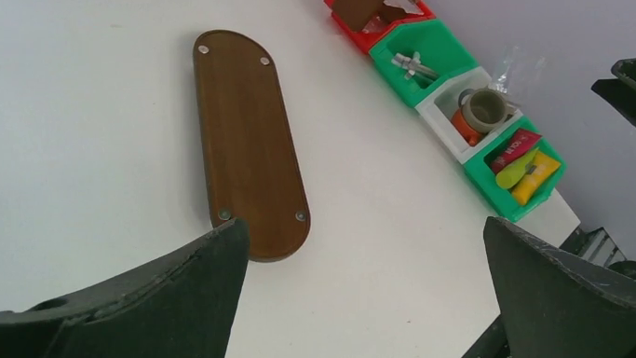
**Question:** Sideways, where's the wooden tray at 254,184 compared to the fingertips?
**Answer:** Roughly 0.117 m to the left.

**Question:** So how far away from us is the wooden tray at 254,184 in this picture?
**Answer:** 0.411 m or so.

